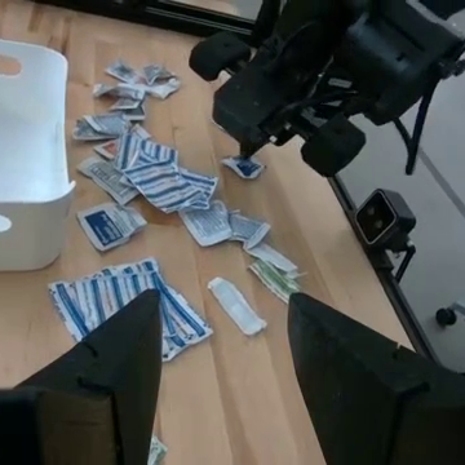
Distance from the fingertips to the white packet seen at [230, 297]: 23.7 cm.
